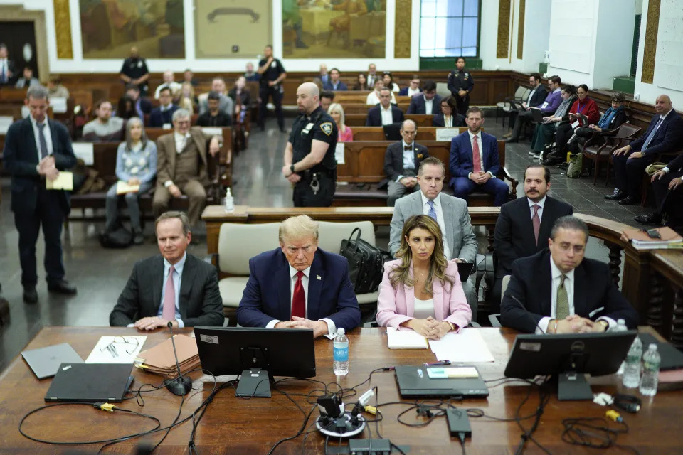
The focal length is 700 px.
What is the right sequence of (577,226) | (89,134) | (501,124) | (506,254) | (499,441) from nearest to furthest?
(499,441), (577,226), (506,254), (89,134), (501,124)

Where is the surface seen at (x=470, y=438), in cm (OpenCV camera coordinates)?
(47, 77, 257)

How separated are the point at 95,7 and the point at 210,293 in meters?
15.3

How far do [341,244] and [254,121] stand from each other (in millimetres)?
12794

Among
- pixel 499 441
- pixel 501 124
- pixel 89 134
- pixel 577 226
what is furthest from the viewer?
pixel 501 124

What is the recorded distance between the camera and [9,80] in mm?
16641

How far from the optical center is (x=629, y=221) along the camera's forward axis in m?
8.33

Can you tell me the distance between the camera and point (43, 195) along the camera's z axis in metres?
6.05

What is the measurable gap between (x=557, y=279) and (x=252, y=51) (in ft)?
49.9

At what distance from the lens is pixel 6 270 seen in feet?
22.6

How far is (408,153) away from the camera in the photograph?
7.84 meters

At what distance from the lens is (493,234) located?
5496 millimetres

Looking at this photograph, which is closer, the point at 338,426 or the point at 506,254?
the point at 338,426

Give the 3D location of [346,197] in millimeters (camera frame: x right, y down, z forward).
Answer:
(51, -326, 7781)

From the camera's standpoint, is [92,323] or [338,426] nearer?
[338,426]

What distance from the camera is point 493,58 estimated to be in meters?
18.5

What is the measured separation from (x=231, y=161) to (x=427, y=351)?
21.1 ft

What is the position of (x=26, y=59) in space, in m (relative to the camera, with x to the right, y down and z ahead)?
(-7.84, -4.19, 17.53)

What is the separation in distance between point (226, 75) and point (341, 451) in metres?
16.2

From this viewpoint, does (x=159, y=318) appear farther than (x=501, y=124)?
No

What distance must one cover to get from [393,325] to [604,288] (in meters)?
1.08

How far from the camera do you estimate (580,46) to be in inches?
531

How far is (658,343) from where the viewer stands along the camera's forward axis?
318cm
